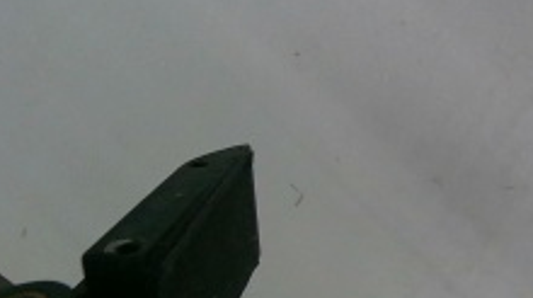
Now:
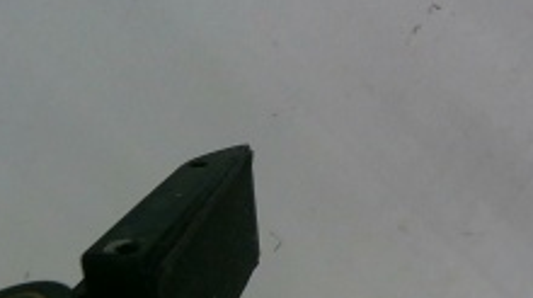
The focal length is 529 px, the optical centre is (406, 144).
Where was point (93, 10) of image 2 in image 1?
out of view
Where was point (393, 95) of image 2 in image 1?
[427, 33]
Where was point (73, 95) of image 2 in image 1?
[79, 33]
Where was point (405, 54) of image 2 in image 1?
out of view
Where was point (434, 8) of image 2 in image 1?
out of view
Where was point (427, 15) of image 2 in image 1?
out of view
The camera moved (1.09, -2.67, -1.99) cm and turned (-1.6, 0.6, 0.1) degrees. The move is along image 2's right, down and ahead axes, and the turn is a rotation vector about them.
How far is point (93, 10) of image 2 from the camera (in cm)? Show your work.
Same point in image 1: out of view, so can't triangulate
Depth: about 21.0 cm
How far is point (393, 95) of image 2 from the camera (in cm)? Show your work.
Same point in image 1: (427, 33)
Lens distortion: small
With the camera's turn undone = (427, 33) rotated by (1.6, -0.6, -0.1) degrees = (421, 17)
Disparity in y = 17 - 95 = -78 px
Pixels from centre = 17 - 144 = -127 px
Depth = (focal length * move down - pixels from centre * move ahead) / disparity = (529 * (-2.67) - (-127) * (-1.99)) / (-78) = (-1412.43 - 252.73) / (-78) = -1665.16 / (-78) = 21.3 cm
